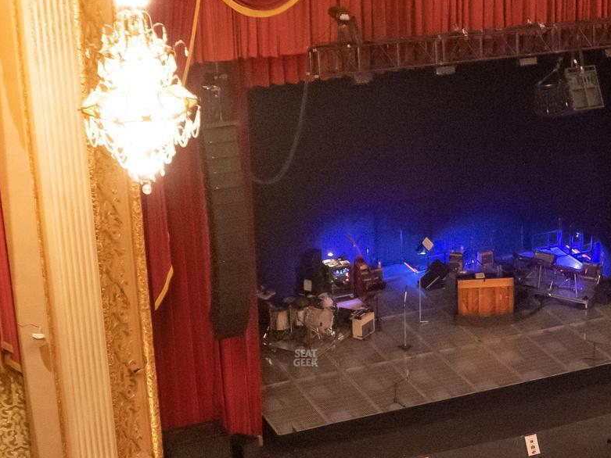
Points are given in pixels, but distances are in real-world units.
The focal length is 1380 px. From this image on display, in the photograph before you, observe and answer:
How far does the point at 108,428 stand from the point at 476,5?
16.9 feet

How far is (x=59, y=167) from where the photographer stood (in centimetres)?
1093

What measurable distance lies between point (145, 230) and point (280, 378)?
3.43 m

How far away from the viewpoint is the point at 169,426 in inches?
526

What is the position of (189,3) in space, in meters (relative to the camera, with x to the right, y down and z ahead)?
(-0.93, -1.86, 11.77)

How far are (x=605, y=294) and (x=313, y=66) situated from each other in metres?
6.08

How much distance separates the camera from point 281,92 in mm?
15145

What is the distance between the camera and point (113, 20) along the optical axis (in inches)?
440

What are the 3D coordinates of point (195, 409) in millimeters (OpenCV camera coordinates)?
(-1037, 1732, 13414)

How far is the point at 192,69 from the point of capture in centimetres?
1204

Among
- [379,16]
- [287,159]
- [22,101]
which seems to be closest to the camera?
[22,101]

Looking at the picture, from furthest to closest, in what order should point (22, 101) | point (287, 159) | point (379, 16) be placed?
point (287, 159) → point (379, 16) → point (22, 101)

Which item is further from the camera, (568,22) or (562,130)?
(562,130)

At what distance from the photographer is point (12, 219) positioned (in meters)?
10.9

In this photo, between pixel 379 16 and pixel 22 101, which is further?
pixel 379 16

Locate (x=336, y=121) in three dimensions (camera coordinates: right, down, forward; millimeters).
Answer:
(367, -1216, 15848)

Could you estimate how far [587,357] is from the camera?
1528 cm

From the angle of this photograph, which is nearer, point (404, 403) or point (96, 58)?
point (96, 58)

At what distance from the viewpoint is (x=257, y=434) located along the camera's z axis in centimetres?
1372

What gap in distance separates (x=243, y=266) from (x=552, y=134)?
5587mm

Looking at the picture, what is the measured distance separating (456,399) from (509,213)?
139 inches

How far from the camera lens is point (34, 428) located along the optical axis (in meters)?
11.3

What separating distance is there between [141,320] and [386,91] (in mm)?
4965
